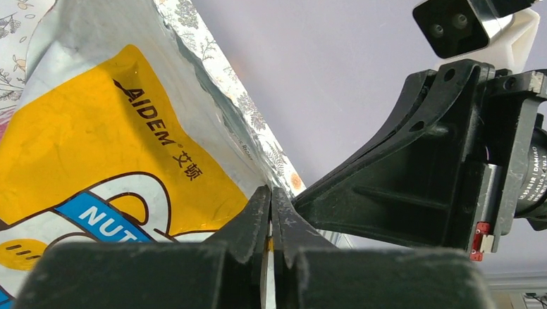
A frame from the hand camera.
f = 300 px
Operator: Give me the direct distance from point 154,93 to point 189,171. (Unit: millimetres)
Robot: About 42 millimetres.
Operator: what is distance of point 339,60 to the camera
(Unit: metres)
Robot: It's about 0.575 metres away.
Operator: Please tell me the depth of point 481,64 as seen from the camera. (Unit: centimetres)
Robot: About 15.1 centimetres.
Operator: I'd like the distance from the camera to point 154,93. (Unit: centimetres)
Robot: The camera is 14.2 centimetres from point 154,93.
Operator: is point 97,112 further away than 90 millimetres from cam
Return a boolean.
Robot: true
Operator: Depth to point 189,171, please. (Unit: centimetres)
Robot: Roughly 15.8 centimetres from the viewpoint.
